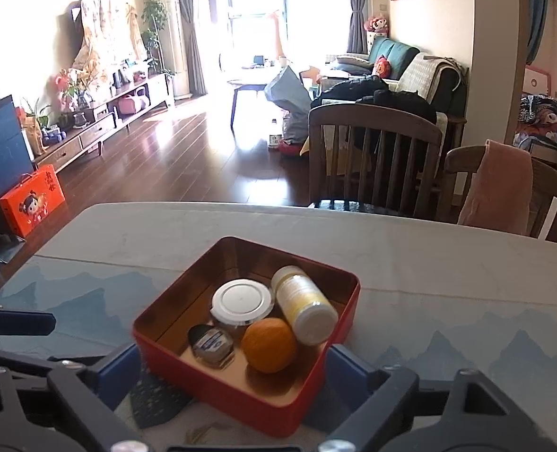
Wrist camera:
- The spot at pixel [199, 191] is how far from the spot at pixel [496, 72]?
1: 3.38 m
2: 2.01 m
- 2
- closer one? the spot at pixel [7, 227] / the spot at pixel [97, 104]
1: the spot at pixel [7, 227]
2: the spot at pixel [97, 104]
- 1
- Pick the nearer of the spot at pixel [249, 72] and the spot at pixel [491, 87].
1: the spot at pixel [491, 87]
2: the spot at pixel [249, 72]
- 1
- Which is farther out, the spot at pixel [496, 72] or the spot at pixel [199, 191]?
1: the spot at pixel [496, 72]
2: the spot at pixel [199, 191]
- 2
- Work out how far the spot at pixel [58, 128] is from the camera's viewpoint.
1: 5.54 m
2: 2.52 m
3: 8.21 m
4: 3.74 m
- 2
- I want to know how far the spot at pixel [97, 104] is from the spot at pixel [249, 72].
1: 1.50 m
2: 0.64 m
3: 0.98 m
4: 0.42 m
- 1
